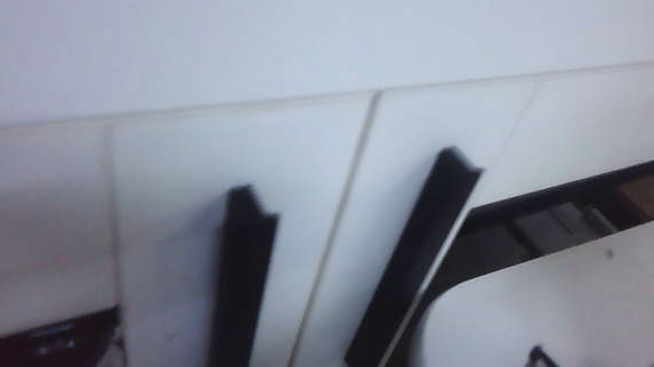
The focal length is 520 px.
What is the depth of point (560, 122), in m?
0.202
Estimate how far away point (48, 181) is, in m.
0.109
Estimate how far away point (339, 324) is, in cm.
22.5
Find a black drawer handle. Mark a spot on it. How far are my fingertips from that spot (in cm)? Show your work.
Where the fingertips would meet: pixel (316, 354), depth ≈ 9.5 cm
Black drawer handle: pixel (452, 179), depth ≈ 17.5 cm
Forward = object depth - fingertip depth = 17.5 - 9.5 = 8.0 cm
Right of the fingertips ≈ 3.8 cm
Down from the fingertips ≈ -2.7 cm
Total distance = √(forward² + right² + down²) = √(8.0² + 3.8² + (-2.7)²) = 9.3 cm
